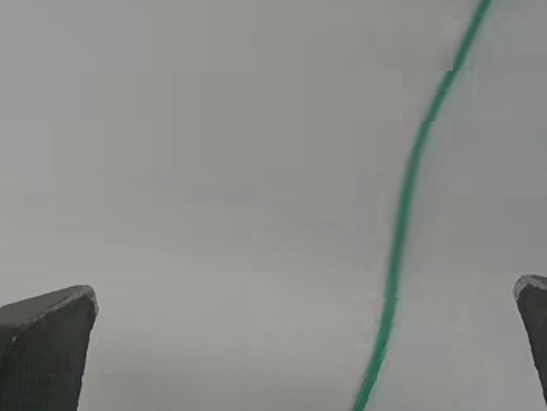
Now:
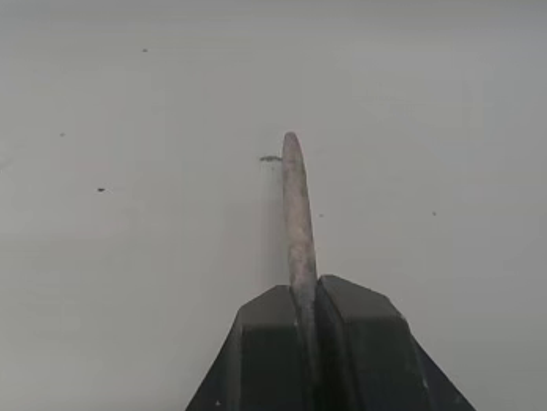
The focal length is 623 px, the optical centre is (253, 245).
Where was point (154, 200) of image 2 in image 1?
out of view
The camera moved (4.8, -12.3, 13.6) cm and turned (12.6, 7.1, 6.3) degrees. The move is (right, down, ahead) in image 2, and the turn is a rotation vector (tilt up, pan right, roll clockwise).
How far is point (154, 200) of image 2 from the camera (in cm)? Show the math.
In image 1: out of view, so can't triangulate
Depth ~ 12.4 cm
